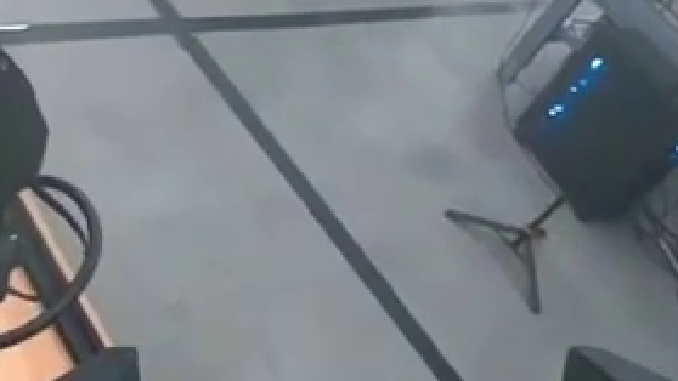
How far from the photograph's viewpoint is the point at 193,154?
6.853 ft

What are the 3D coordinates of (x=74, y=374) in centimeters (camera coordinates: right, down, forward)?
(-3.1, 2.1, 8.7)

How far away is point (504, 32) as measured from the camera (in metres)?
3.591

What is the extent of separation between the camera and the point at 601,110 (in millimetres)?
2809

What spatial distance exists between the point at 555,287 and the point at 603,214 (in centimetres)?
51.4

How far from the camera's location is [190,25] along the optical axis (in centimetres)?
247.8

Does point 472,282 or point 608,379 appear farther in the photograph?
point 472,282

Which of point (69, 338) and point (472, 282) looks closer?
point (69, 338)

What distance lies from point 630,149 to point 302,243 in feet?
4.250

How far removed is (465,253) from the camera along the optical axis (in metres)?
2.390

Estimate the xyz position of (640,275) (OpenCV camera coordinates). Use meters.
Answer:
(1.028, 0.298, 2.792)

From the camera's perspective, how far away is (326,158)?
236.5 centimetres

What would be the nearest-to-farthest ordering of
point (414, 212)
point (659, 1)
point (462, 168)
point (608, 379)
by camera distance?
point (608, 379) < point (414, 212) < point (462, 168) < point (659, 1)

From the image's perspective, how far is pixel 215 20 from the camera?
2.559 meters

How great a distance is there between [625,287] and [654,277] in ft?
0.646

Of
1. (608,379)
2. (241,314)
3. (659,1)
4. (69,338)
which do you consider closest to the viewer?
(608,379)

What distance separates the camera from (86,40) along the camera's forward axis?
2.186m

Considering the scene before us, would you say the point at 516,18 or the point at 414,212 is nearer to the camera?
the point at 414,212

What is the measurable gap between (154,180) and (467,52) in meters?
1.744

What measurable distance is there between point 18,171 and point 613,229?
9.159 feet

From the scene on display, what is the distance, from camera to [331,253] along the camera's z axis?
6.878 ft

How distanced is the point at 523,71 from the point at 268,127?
137.0 cm

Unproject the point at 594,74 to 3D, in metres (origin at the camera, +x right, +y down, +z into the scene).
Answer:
(0.860, -0.391, 2.815)
